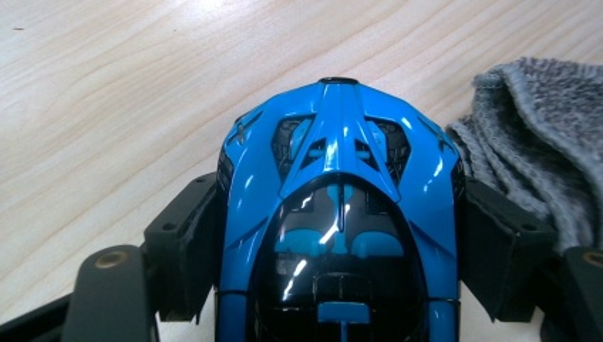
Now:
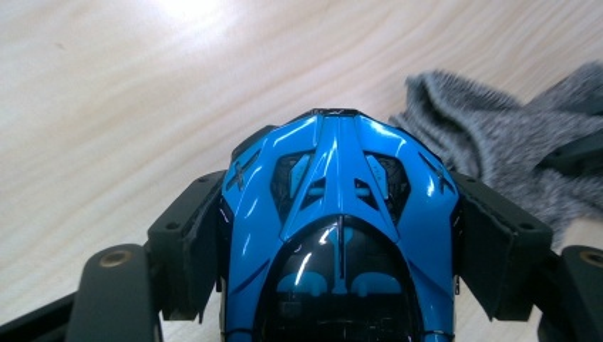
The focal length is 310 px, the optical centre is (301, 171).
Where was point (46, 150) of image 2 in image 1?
[3, 166]
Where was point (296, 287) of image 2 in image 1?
moved
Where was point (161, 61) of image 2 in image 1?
[144, 43]
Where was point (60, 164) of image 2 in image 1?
[21, 184]
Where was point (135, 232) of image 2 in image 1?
hidden
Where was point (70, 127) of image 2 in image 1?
[33, 135]
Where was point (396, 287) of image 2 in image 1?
on the gripper
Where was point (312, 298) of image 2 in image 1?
moved
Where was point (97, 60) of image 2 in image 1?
[65, 46]
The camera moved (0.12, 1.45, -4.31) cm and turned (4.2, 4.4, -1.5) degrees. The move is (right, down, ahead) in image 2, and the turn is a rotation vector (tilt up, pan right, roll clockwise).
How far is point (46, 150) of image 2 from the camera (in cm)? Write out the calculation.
Same point in image 1: (3, 166)
Lens distortion: small
Without the rotation = (3, 166) rotated by (-4.2, -4.4, 1.5) degrees = (-47, 180)
Disparity in x = -47 - 46 = -93 px
Pixels from centre = -47 - 301 = -348 px
Depth = (focal length * move right - pixels from centre * move ahead) / disparity = (310 * 0.12 - (-348) * (-4.31)) / (-93) = (37.2 - 1499.88) / (-93) = -1462.68 / (-93) = 15.7 cm
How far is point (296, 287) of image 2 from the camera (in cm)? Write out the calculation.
Same point in image 1: it moved, so can't triangulate
Depth ≈ 6.9 cm
